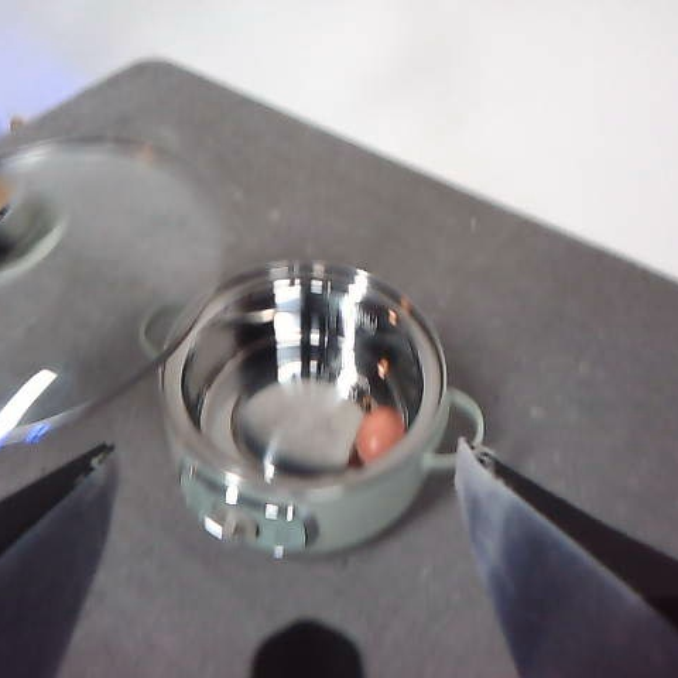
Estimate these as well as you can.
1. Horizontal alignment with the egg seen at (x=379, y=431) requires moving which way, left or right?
right
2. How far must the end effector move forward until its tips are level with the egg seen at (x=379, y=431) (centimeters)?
36.4
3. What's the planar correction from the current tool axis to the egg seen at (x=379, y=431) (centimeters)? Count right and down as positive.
(6.9, 20.1)
